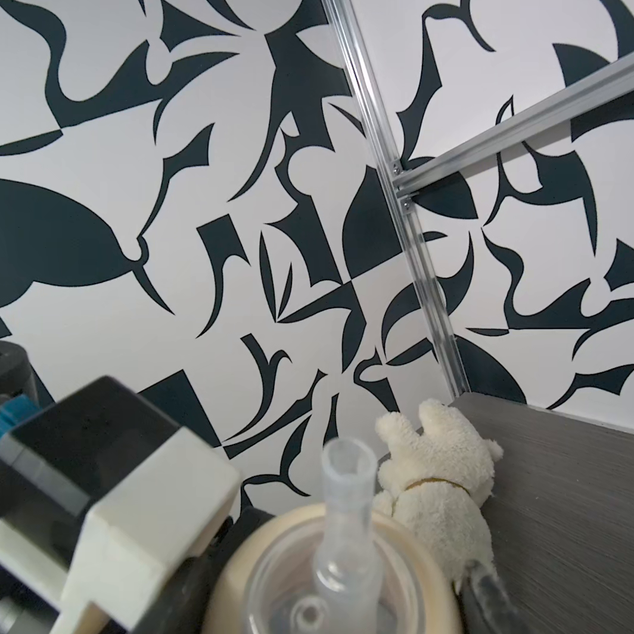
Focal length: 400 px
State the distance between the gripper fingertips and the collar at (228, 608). 2.8cm.
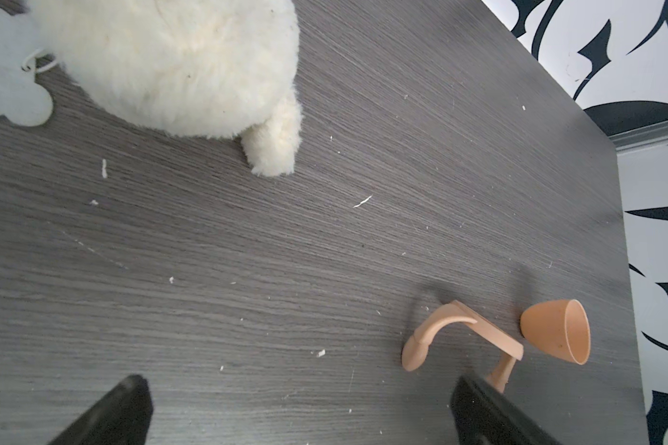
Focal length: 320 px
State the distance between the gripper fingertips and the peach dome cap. 36.7cm.
